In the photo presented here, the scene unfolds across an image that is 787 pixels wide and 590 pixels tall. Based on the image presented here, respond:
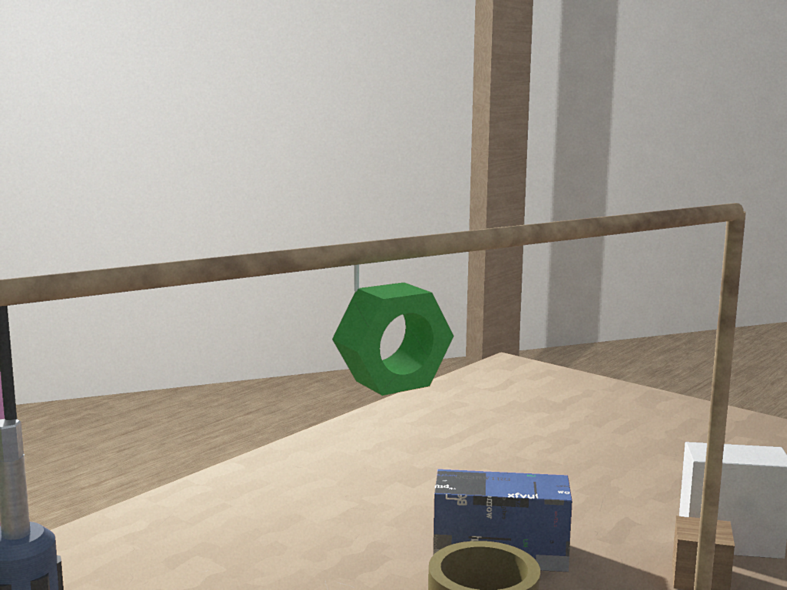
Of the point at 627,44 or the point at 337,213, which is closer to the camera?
the point at 337,213

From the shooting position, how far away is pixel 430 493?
1141 mm

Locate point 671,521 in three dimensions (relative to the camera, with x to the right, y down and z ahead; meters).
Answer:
(0.295, 0.240, 1.080)

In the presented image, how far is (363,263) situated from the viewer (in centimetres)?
32.9

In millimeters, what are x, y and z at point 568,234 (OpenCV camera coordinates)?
(64, -22, 370)

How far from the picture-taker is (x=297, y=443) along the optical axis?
1280 millimetres

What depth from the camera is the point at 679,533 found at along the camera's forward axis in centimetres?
94.5

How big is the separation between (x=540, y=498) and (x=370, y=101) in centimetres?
259.1

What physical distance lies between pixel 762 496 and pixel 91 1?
2.619m

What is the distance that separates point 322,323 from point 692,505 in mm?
2581

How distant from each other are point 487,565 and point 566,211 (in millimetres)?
2948

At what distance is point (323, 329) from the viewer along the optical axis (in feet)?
11.576

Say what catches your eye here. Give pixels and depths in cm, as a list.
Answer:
- box (506, 512): 96.4 cm

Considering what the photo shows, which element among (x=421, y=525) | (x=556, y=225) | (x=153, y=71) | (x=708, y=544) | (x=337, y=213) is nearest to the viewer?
(x=556, y=225)

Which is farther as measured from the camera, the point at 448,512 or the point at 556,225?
the point at 448,512

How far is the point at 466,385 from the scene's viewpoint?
1.505 meters

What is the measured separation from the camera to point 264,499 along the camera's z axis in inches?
44.17

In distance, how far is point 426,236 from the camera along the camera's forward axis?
0.341 metres
